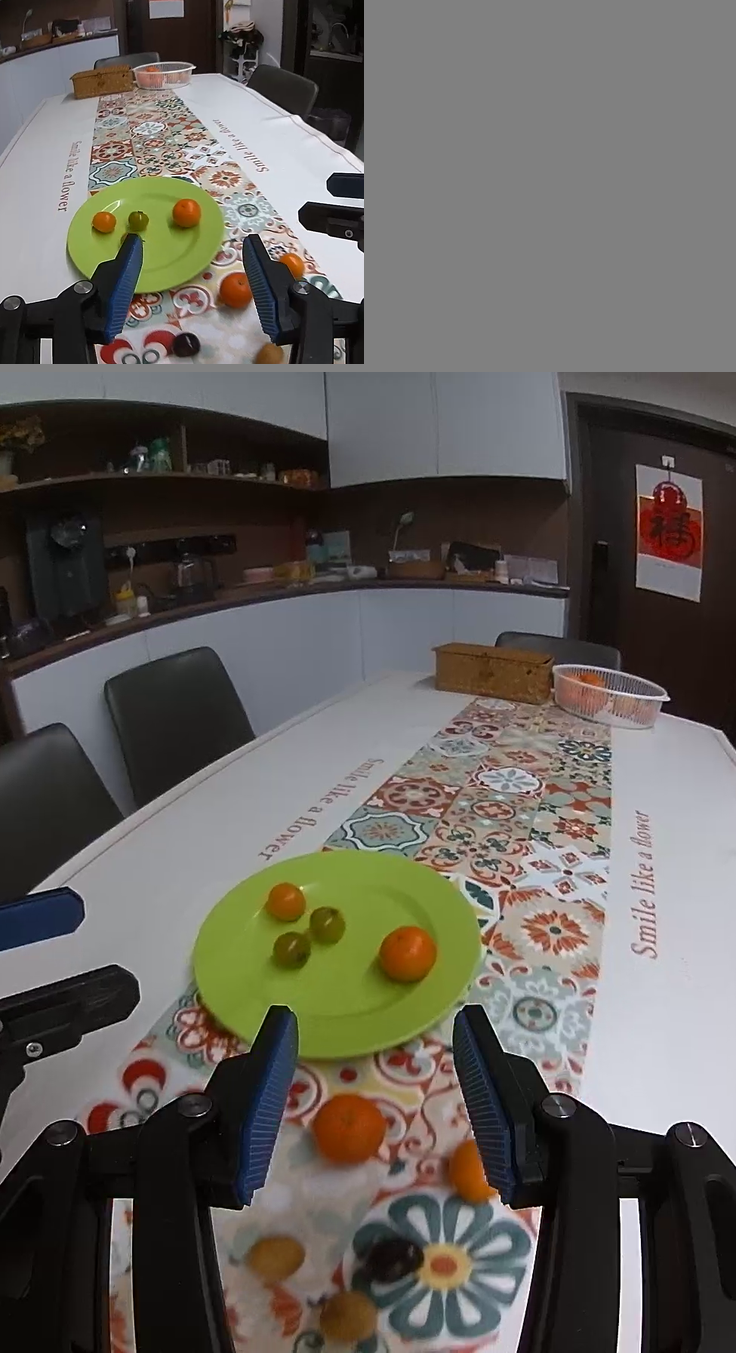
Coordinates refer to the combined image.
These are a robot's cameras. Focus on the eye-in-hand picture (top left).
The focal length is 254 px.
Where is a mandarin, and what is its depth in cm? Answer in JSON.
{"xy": [186, 213], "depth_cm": 33.6}
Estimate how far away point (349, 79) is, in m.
2.08
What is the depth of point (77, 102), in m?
0.91
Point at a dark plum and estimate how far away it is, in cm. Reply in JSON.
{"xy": [186, 344], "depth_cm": 20.0}
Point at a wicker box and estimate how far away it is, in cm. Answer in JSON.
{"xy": [103, 83], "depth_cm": 93.5}
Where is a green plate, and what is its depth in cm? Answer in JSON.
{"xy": [195, 250], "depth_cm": 30.8}
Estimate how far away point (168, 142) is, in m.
0.58
